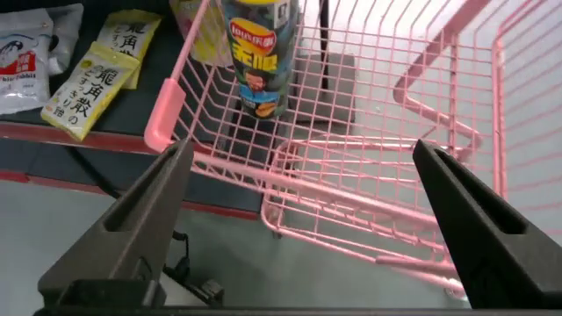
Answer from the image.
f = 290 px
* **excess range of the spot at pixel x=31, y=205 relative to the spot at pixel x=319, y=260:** 17.4 centimeters
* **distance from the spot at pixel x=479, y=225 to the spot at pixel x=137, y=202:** 9.8 centimeters
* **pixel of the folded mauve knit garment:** No folded mauve knit garment in this image
